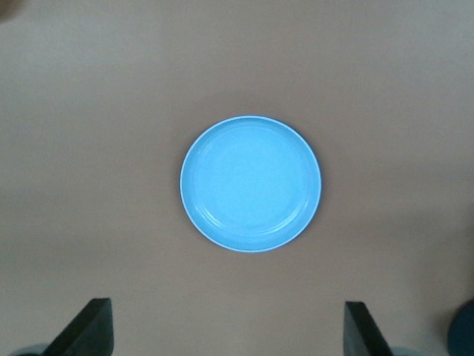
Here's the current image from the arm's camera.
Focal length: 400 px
The move that takes the tool tip to the blue plate at pixel [249, 173], in its own frame, is 0.1 inches right, 0.1 inches up and 16.1 inches forward.
